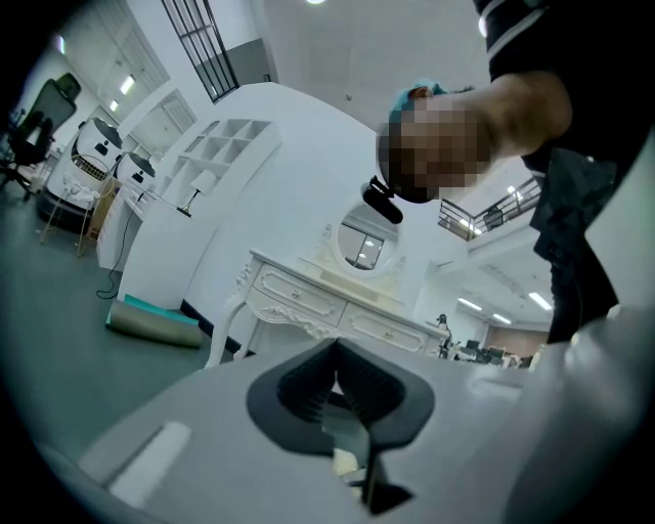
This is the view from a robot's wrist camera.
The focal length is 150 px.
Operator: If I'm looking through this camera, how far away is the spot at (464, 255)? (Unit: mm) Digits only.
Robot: 2720
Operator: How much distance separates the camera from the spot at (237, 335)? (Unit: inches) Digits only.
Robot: 38.4
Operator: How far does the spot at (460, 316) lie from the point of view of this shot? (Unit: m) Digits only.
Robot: 4.152
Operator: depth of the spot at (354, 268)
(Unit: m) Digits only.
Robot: 1.028
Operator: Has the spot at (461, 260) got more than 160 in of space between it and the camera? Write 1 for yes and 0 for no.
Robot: 0
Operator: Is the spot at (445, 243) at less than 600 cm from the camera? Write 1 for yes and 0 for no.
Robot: 1
